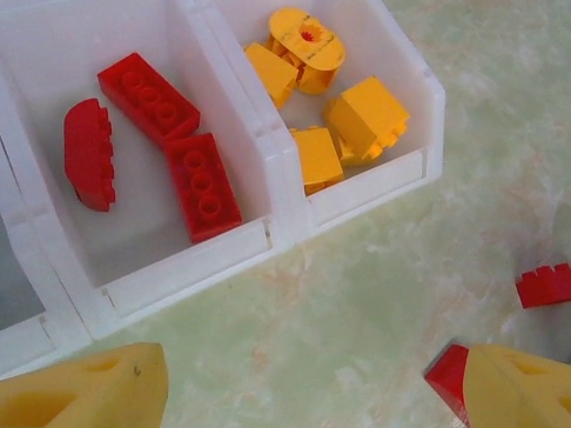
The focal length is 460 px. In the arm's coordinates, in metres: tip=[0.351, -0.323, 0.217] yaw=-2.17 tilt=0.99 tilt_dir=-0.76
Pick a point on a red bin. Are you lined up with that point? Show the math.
Red bin: at (6, 41)
Where the gripper would land, going straight down: (234, 391)
Offset right in the picture ≈ -0.147 m
Offset up in the picture ≈ 0.171 m
Picture right, in the arm's axes = (cos(yaw), sin(yaw)) = (cos(-2.17), sin(-2.17)) = (-0.564, -0.826)
Picture up, in the arm's axes = (-sin(yaw), cos(yaw)) = (0.826, -0.564)
Move = offset right × picture right + offset up × picture up = -0.147 × (-0.564, -0.826) + 0.171 × (0.826, -0.564) = (0.224, 0.025) m
Goal = tip + move = (0.351, -0.323) + (0.224, 0.025) = (0.575, -0.298) m
Distance to move = √(0.224² + 0.025²) = 0.225 m
Lined up (within 0.02 m)? 0.225 ≥ 0.02, so no
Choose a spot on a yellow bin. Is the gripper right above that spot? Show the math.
Yellow bin: at (428, 100)
Where the gripper would land, going straight down: (234, 391)
Offset right in the picture ≈ 0.103 m
Offset up in the picture ≈ 0.171 m
Picture right, in the arm's axes = (cos(yaw), sin(yaw)) = (cos(-2.17), sin(-2.17)) = (-0.564, -0.826)
Picture up, in the arm's axes = (-sin(yaw), cos(yaw)) = (0.826, -0.564)
Move = offset right × picture right + offset up × picture up = 0.103 × (-0.564, -0.826) + 0.171 × (0.826, -0.564) = (0.083, -0.182) m
Goal = tip + move = (0.351, -0.323) + (0.083, -0.182) = (0.434, -0.505) m
Distance to move = √(0.083² + (-0.182)²) = 0.200 m
Lined up (within 0.02 m)? 0.200 ≥ 0.02, so no
